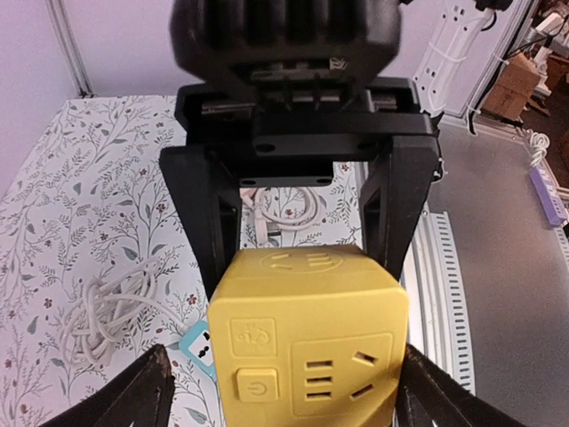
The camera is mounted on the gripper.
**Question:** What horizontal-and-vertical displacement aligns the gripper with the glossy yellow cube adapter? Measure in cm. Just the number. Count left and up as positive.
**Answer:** (-0.7, 2.5)

